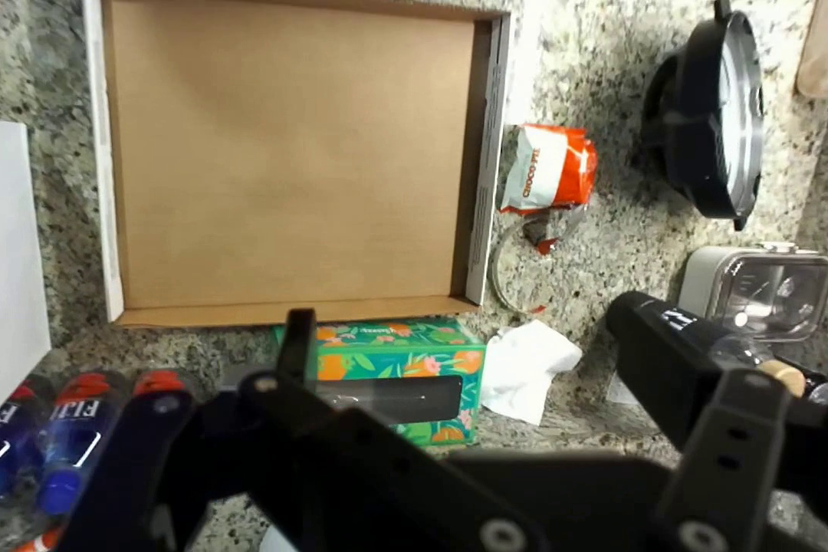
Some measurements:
Would turning the camera to the left make the red-and-white snack packet located at (540, 169) drift toward the edge of the frame? -> Yes.
If the camera pans right, will the red-and-white snack packet located at (540, 169) drift toward the middle of the frame? -> Yes.
